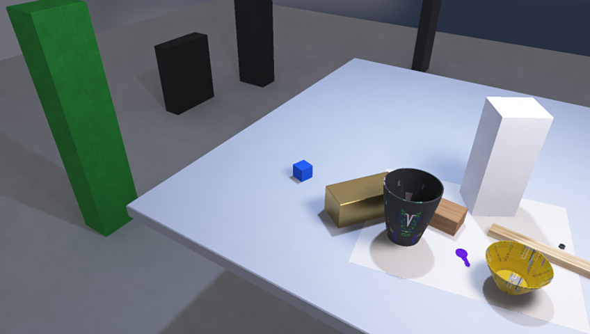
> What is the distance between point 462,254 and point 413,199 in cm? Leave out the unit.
12.3
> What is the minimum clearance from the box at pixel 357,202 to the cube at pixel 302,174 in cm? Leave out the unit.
9.8
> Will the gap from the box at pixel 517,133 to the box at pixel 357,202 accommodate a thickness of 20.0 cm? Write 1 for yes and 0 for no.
0
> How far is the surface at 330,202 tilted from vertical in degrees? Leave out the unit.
0
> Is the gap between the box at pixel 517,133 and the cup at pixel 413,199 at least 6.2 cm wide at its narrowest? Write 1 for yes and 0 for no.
1
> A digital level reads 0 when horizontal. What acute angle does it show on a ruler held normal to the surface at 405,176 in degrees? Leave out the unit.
6
